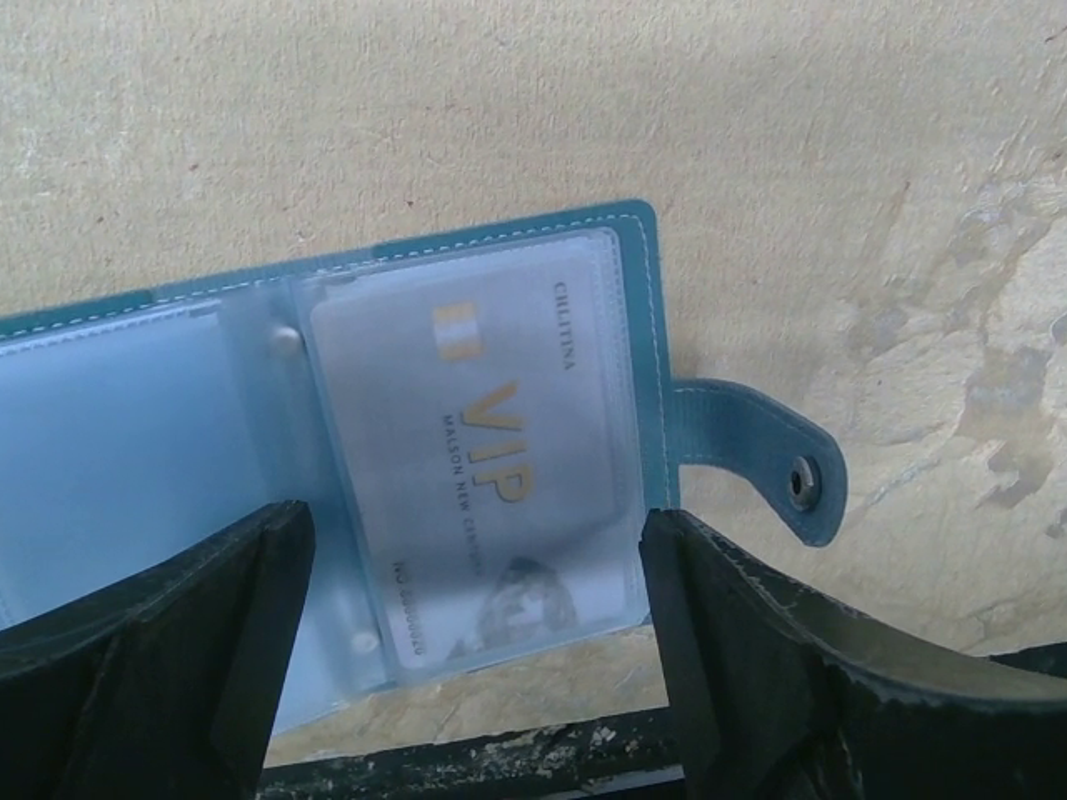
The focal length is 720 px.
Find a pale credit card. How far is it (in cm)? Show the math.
Location: (470, 342)
Endpoints: (351, 482), (634, 428)
Span in pixels = √((634 - 351)² + (482 - 428)²) = 288 px
Physical span ≈ 6.2 cm
Distance = focal length × physical span / span in pixels = 720 × 6.2 / 288 = 15.5 cm
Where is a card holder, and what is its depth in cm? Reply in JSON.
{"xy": [417, 384], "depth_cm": 14.3}
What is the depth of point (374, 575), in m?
0.155
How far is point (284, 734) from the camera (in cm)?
17.6
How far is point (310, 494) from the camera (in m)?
0.148
